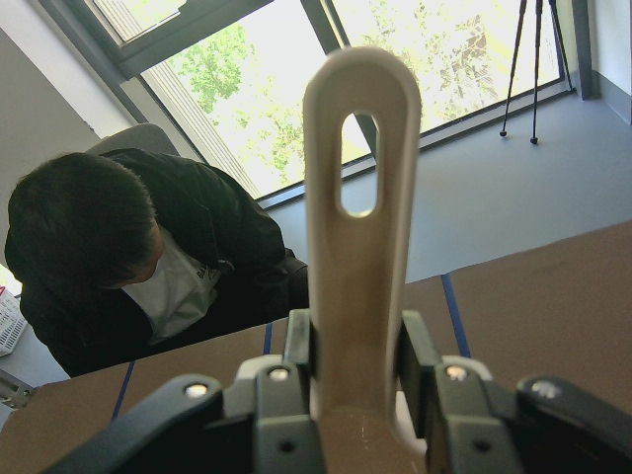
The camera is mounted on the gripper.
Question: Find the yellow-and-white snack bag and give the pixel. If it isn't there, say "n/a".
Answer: n/a

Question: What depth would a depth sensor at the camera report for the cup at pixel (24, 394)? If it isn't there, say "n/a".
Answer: n/a

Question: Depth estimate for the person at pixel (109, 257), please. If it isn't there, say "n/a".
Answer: Approx. 65.4 centimeters.

